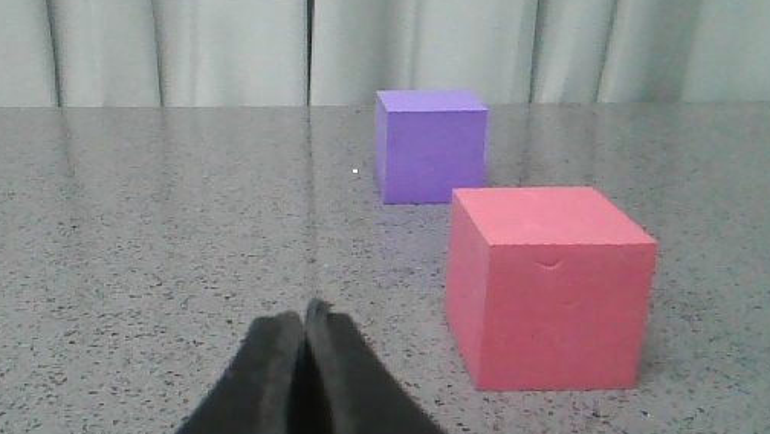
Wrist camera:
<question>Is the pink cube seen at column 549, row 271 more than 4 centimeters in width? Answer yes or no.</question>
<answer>Yes</answer>
